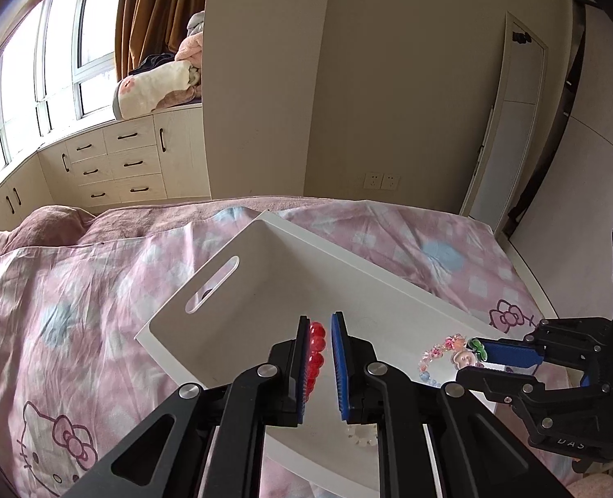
**I'd like the distance from the camera to the spot at pixel (285, 115). Give it in centimetres. Just the number.**
76.9

**Of the spot at pixel (443, 332) and the spot at pixel (330, 302), which has the smaller depth?**
spot at pixel (443, 332)

**Out of the spot at pixel (500, 229) and the spot at pixel (118, 272), which one is the farther away?**
spot at pixel (500, 229)

**Can you tell me which is farther away, the spot at pixel (353, 179) or the spot at pixel (322, 125)?**
spot at pixel (353, 179)

**What distance separates the spot at pixel (322, 125) from the spot at pixel (285, 115)? Give it in centimetres. Just the number.**
18.8

**Say how far the spot at pixel (443, 332) is from the spot at pixel (118, 272). Give it in centimetres. Just the number.**
43.6

